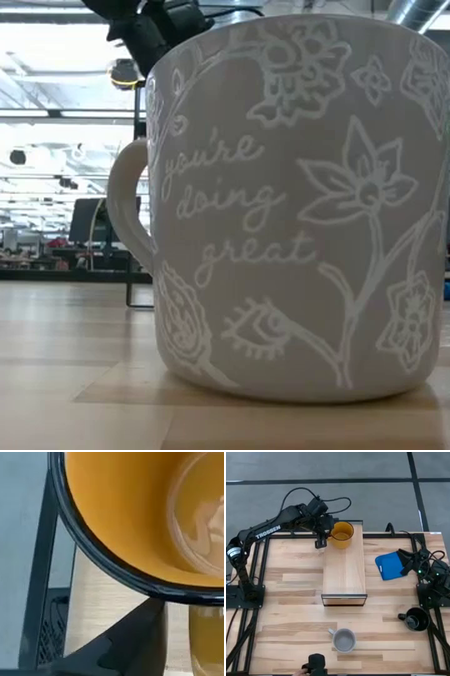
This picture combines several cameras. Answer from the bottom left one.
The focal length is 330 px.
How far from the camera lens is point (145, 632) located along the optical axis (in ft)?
0.25

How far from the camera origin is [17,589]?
1388 millimetres

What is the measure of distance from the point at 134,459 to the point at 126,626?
0.07 metres

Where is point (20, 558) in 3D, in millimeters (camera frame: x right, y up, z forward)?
(-352, 22, 1406)

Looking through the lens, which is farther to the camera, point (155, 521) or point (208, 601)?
point (155, 521)

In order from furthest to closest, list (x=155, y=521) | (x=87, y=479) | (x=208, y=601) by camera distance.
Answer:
(x=155, y=521) > (x=87, y=479) > (x=208, y=601)

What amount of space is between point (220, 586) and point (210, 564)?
0.06 metres

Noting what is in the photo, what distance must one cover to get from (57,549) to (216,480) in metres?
1.22

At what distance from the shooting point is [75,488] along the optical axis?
9.5 centimetres

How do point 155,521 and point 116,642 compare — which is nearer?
point 116,642

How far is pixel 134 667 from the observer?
6.5cm

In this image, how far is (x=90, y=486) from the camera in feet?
0.33

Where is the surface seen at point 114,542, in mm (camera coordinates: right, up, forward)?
(1, 6, 90)

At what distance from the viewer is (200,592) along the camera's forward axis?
0.231ft

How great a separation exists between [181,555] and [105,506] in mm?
41

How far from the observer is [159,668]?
0.287ft

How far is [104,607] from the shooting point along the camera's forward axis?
19.7 centimetres

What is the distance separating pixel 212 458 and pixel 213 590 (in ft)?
0.26

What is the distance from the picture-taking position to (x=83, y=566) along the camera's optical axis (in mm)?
208

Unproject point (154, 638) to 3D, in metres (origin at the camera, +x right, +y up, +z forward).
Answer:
(0.011, -0.018, 0.080)

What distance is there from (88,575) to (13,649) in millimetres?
1238

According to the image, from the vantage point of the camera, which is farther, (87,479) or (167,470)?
(167,470)

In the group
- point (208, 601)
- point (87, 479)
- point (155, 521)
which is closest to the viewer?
point (208, 601)
